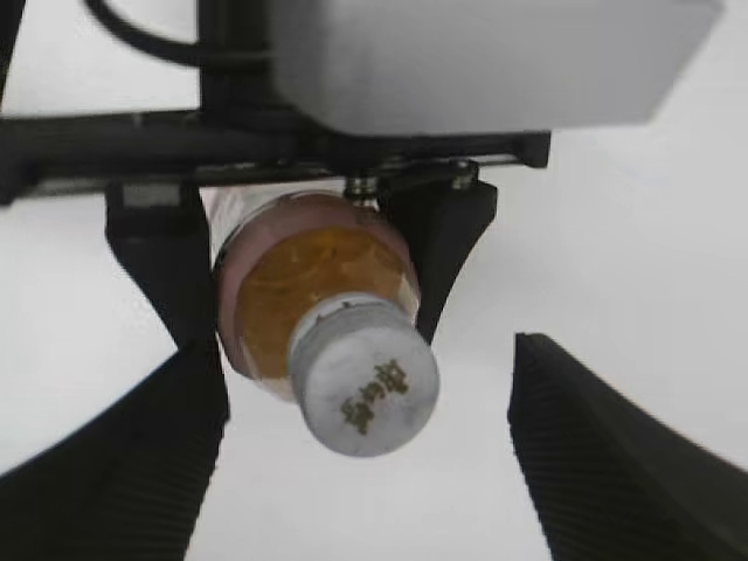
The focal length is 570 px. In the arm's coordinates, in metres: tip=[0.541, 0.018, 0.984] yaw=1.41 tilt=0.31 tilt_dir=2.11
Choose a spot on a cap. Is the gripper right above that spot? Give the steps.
Cap: pixel (364, 389)
Spot straight below the gripper: (371, 379)
Gap right in the image ~ -0.005 m
Gap up in the image ~ 0.004 m
Image right, in the arm's axes = (cos(yaw), sin(yaw)) = (cos(1.41), sin(1.41)) = (0.160, 0.987)
Image up, in the arm's axes = (-sin(yaw), cos(yaw)) = (-0.987, 0.160)
Move = gap right * image right + gap up * image up = -0.005 * (0.160, 0.987) + 0.004 * (-0.987, 0.160) = (-0.005, -0.004) m
Target = tip + move = (0.541, 0.018) + (-0.005, -0.004) = (0.536, 0.014) m
Length of the move = sqrt((-0.005)**2 + (-0.004)**2) = 0.006 m
Lined up (within 0.02 m)? 0.006 < 0.02, so yes
